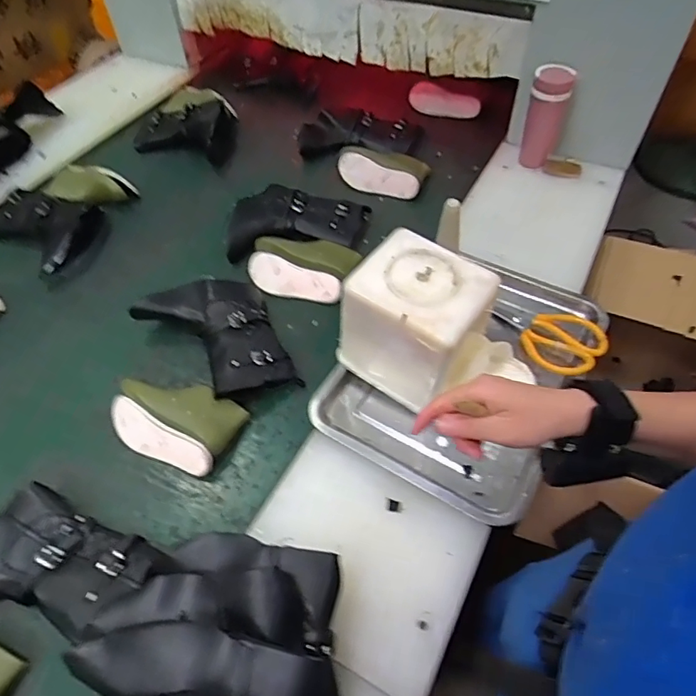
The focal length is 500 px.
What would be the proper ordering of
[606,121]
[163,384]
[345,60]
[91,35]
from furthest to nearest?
1. [91,35]
2. [345,60]
3. [606,121]
4. [163,384]

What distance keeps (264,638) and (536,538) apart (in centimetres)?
56.4

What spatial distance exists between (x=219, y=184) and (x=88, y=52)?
767 millimetres

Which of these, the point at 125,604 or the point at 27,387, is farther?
the point at 27,387

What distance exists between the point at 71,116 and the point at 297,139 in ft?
1.830

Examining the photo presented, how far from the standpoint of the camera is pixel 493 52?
1.027m

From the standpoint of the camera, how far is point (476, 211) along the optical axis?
0.986 metres

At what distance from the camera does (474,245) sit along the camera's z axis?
1032mm

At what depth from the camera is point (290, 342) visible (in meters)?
0.818

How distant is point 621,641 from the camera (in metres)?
0.248

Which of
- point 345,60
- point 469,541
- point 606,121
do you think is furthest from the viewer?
point 345,60

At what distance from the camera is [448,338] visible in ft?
1.774

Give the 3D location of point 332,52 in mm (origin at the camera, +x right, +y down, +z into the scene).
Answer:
(-35, -666, 1136)

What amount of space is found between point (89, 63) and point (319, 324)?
1216 mm

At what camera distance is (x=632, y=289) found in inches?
39.06

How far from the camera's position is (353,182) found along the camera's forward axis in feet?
3.481

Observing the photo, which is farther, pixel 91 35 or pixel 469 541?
pixel 91 35

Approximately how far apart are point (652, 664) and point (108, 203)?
1.125m

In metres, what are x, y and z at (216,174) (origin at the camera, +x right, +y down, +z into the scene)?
(-0.291, -0.383, 1.108)

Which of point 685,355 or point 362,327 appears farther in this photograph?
point 685,355

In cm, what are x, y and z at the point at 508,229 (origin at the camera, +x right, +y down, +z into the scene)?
(32.2, -23.9, 101.0)

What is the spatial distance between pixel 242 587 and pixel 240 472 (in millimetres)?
238

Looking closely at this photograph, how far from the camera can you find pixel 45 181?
105.8 centimetres
